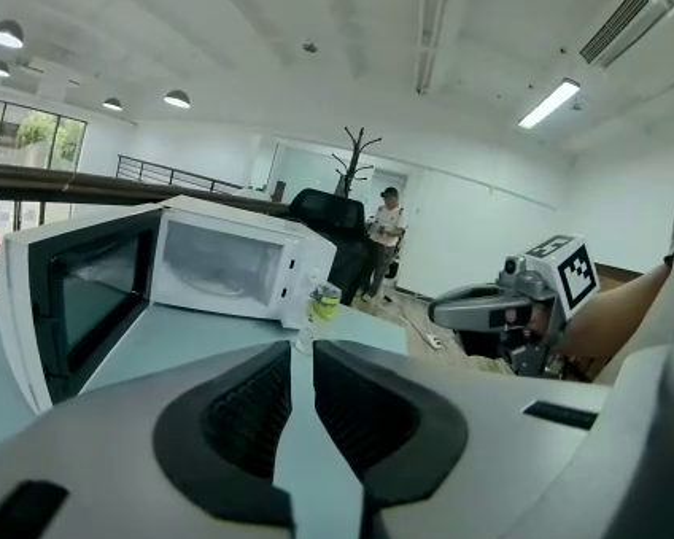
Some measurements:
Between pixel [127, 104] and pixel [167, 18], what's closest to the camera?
pixel [167, 18]
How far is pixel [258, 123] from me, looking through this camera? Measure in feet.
13.0 feet
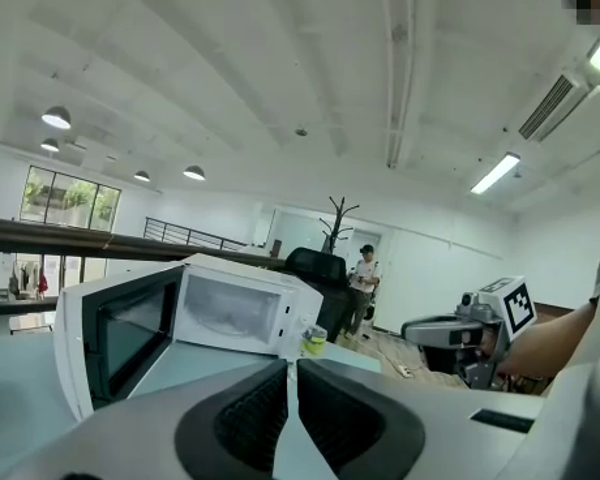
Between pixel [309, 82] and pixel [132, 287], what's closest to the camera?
pixel [132, 287]
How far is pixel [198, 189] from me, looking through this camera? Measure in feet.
17.1 feet
